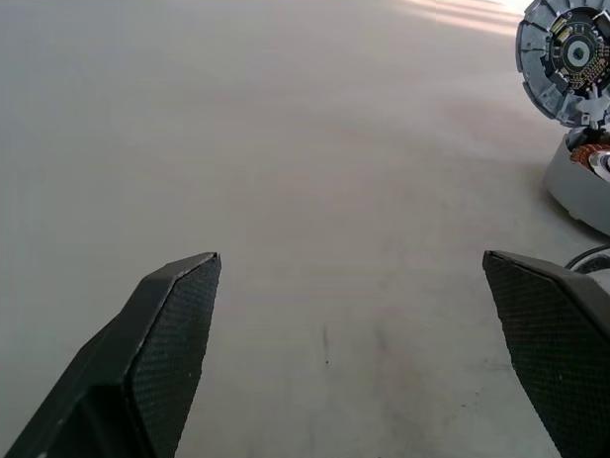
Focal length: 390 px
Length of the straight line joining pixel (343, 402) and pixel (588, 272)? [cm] Roughly 12.8 cm
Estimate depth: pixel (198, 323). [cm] Roughly 8.4 cm
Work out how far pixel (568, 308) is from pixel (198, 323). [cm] Roughly 7.2 cm
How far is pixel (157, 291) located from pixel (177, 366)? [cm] Roughly 1.4 cm
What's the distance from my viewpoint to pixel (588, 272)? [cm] Roughly 17.0 cm
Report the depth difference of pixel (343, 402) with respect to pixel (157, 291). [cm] Roughly 5.5 cm
